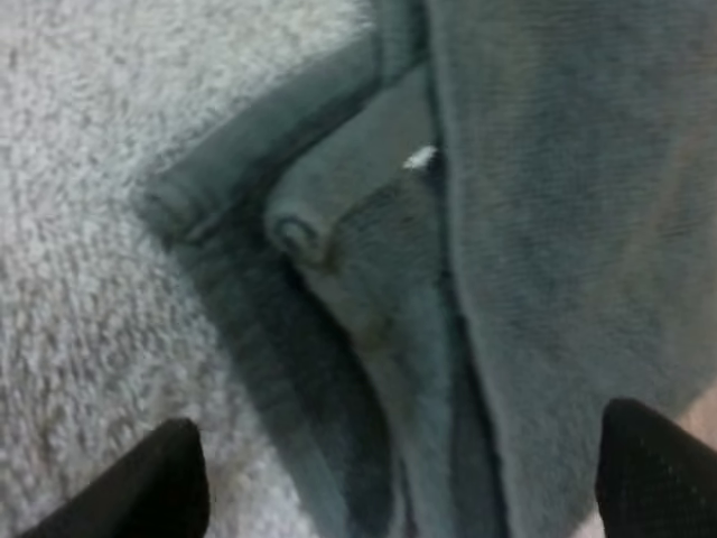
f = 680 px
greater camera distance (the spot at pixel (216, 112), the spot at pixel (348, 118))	spot at pixel (348, 118)
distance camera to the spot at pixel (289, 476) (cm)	13.5
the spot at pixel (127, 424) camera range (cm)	11.3
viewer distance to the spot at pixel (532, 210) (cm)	14.0
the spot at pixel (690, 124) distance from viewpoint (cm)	18.0
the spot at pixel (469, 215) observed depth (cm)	12.9
